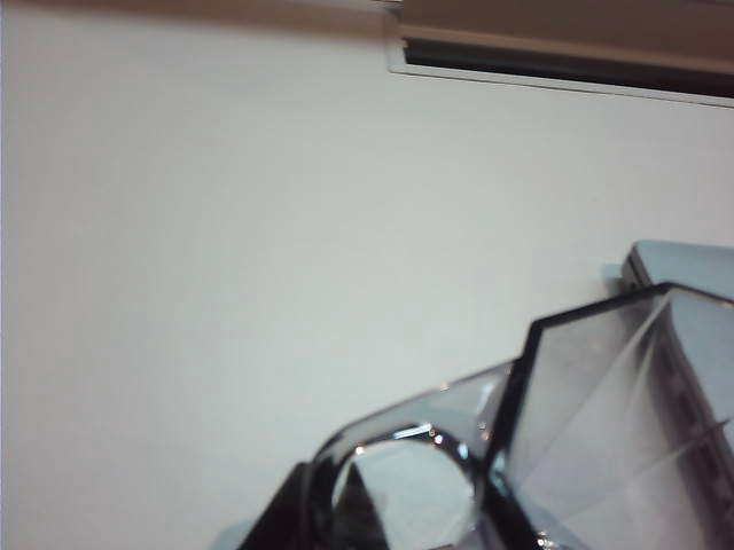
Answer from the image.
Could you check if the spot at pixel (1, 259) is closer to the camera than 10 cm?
no
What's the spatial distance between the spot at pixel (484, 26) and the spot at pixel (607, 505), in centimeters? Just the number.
41.2
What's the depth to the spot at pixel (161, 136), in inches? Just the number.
11.5
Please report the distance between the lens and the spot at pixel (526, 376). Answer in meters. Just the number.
0.209
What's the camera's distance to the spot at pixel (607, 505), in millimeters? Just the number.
176
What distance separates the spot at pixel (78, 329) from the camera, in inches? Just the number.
7.8
